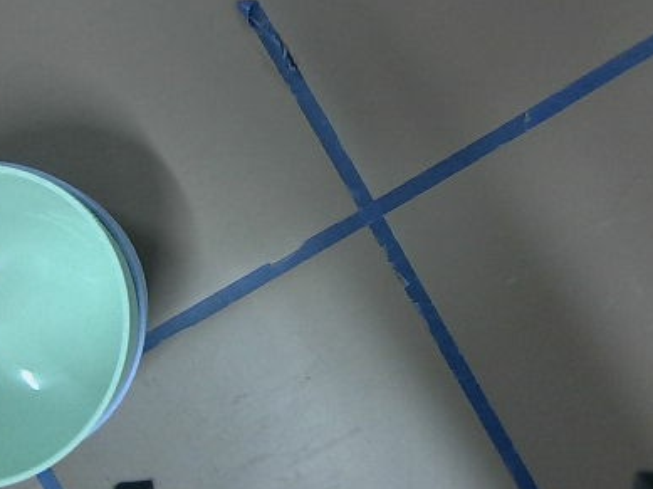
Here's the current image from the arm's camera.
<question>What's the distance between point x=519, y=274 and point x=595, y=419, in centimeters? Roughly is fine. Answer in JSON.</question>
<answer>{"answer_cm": 9}</answer>
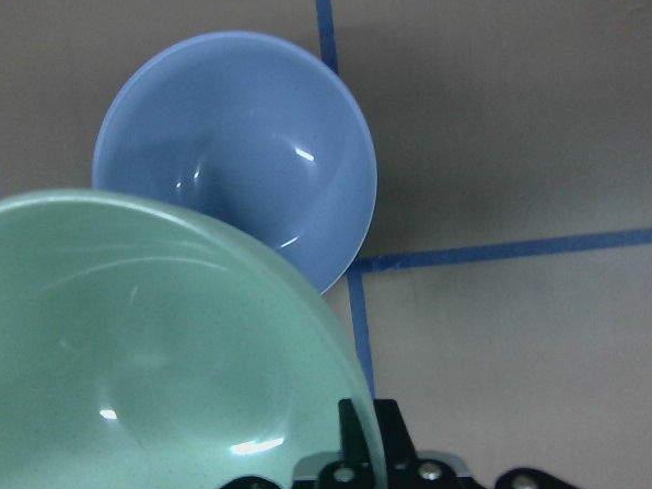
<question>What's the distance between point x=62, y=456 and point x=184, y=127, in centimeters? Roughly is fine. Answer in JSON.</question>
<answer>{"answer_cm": 19}</answer>
